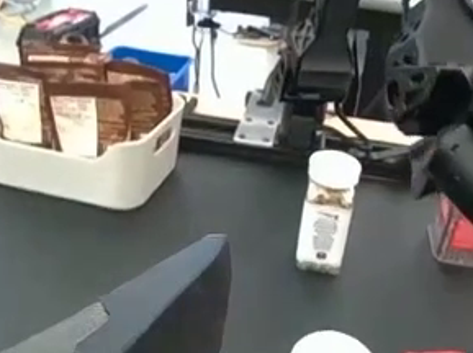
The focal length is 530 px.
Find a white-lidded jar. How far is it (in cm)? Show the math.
Position in the image: (333, 164)
Edges: (319, 270), (337, 150)
Apparent size = sqrt((337 - 319)^2 + (270 - 150)^2) = 121 px
Actual size: about 11.2 cm
Distance from the camera = focal length * actual size / apparent size = 530 * 11.2 / 121 = 49.1 cm
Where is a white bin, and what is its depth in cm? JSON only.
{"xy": [112, 180], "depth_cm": 51.8}
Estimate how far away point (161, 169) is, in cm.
57.6
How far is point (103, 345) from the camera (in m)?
0.06
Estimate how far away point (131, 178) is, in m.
0.53
